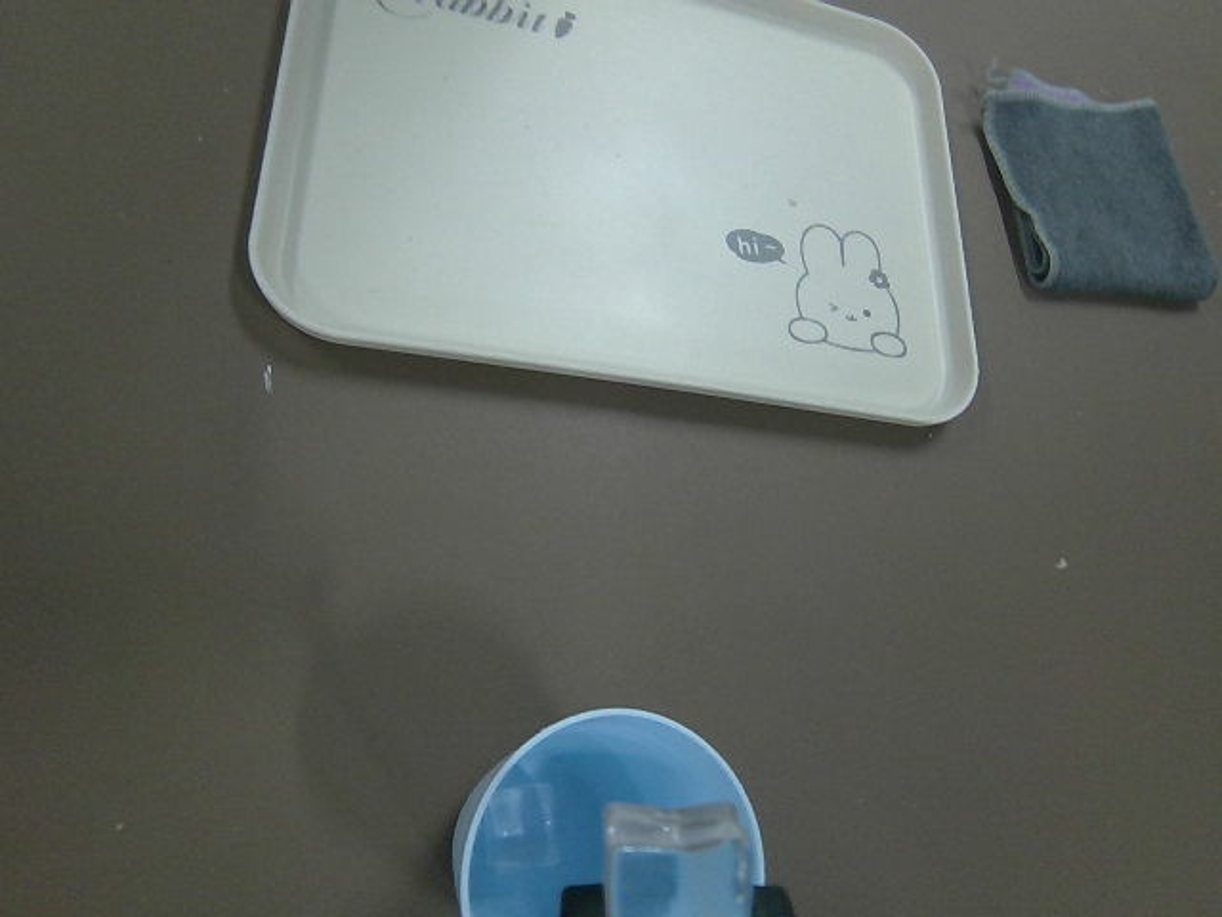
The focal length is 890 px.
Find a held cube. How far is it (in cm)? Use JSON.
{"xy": [673, 856], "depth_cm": 18.1}
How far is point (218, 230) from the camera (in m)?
0.319
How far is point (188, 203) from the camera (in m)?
0.318
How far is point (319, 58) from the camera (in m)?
0.352
